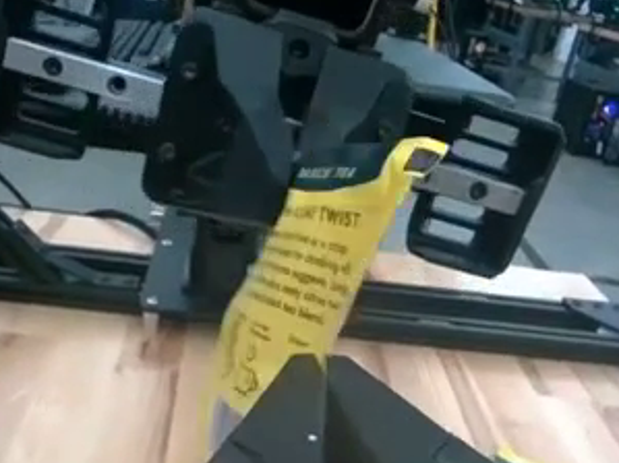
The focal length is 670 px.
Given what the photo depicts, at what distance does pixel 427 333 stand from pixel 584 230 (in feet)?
10.412

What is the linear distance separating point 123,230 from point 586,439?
44.2 cm

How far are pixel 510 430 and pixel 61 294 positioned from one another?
14.01 inches

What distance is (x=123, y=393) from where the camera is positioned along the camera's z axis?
0.442 meters

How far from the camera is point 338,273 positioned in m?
0.125

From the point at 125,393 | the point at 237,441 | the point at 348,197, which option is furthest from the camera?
the point at 125,393

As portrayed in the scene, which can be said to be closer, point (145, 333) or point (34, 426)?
point (34, 426)

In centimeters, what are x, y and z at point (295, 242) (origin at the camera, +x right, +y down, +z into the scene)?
(-0.3, 0.2, 13.4)

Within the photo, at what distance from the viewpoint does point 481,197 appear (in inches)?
9.00

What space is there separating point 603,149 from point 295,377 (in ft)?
16.539

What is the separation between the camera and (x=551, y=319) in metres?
0.624

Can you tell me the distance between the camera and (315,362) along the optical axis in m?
0.101

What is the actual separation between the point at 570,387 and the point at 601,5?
4920 mm

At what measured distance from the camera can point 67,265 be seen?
525 mm

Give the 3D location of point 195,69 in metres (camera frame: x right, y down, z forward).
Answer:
(-0.033, -0.046, 0.192)

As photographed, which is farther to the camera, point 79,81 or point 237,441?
point 79,81

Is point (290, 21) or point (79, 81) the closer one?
point (79, 81)

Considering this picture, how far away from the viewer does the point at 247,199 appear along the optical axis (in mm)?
163

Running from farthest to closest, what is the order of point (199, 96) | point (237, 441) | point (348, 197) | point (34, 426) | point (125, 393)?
point (125, 393) → point (34, 426) → point (199, 96) → point (348, 197) → point (237, 441)

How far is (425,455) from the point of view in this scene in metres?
0.071

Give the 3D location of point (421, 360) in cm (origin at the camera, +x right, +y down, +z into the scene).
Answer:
(8.9, 10.5, 54.6)

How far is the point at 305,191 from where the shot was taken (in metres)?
0.141

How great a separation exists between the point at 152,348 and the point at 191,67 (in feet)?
1.126
